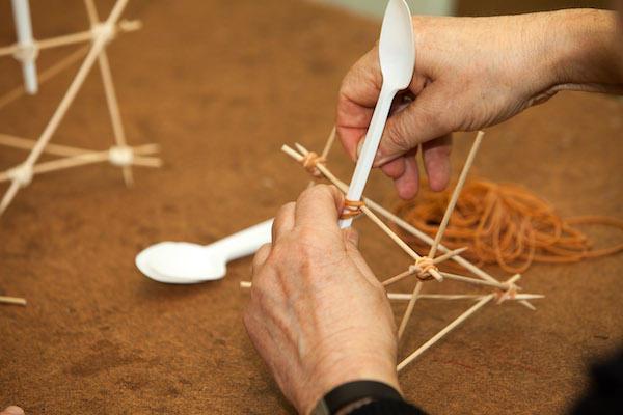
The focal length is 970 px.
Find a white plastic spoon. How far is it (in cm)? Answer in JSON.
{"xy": [200, 256], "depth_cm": 61.9}
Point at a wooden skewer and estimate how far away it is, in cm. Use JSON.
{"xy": [437, 296], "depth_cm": 55.7}
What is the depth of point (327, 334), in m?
0.463
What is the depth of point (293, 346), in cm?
47.2
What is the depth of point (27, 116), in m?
0.813
